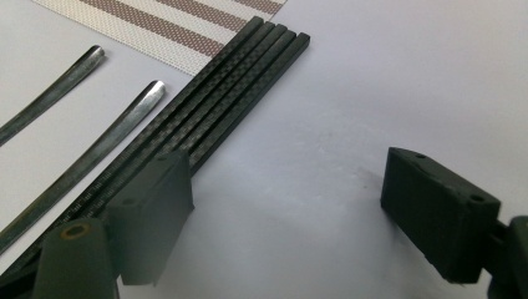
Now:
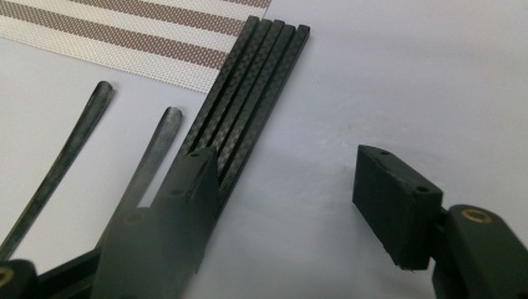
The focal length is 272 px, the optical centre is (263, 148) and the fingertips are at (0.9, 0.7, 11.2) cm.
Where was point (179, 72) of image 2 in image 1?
[174, 53]
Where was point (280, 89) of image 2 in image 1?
[269, 85]
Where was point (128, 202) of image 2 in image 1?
[84, 163]
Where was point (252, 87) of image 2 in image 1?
[240, 78]
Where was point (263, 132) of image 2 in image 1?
[242, 122]
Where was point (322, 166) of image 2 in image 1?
[294, 166]
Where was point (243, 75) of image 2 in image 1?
[235, 65]
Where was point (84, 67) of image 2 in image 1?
[83, 32]
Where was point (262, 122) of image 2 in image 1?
[241, 112]
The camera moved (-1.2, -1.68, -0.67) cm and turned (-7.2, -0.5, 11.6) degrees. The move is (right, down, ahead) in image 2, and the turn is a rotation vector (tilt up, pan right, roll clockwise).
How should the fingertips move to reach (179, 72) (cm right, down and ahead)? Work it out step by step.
In image 1: (174, 53)
Lens distortion: small
Without the rotation = (174, 53) rotated by (7.2, 0.5, -11.6) degrees = (151, 34)
Shift in y = 34 − 72 = -38 px
Pixels from centre = 34 − 148 = -114 px
Depth = (focal length × move down − pixels from centre × move ahead) ÷ shift = (272 × (-1.68) − (-114) × (-0.67)) ÷ (-38) = (-456.96 − 76.38) ÷ (-38) = -533.34 ÷ (-38) = 14.0 cm
Right of the camera = (x − centre x) × depth ÷ focal length = (179 − 263) × 14.0 ÷ 272 = -4.3 cm
Down from the camera = (y − centre y) × depth ÷ focal length = (72 − 148) × 14.0 ÷ 272 = -3.9 cm
From the fingertips = (right, down, depth) − fingertips = (-4.3, -3.9, 14.0) − (0.9, 0.7, 11.2) = (-5.2, -4.6, 2.8) cm
Between the fingers? no
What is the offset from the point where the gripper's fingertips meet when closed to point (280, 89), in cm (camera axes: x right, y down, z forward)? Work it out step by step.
In image 1: (269, 85)
Lens distortion: small
Without the rotation = (269, 85) rotated by (7.2, 0.5, -11.6) degrees = (255, 48)
Shift in y = 48 − 89 = -41 px
Pixels from centre = 48 − 148 = -100 px
Depth = (focal length × move down − pixels from centre × move ahead) ÷ shift = (272 × (-1.68) − (-100) × (-0.67)) ÷ (-41) = (-456.96 − 67) ÷ (-41) = -523.96 ÷ (-41) = 12.8 cm
Right of the camera = (x − centre x) × depth ÷ focal length = (280 − 263) × 12.8 ÷ 272 = 0.8 cm
Down from the camera = (y − centre y) × depth ÷ focal length = (89 − 148) × 12.8 ÷ 272 = -2.8 cm
From the fingertips = (right, down, depth) − fingertips = (0.8, -2.8, 12.8) − (0.9, 0.7, 11.2) = (-0.1, -3.5, 1.6) cm
Between the fingers? no
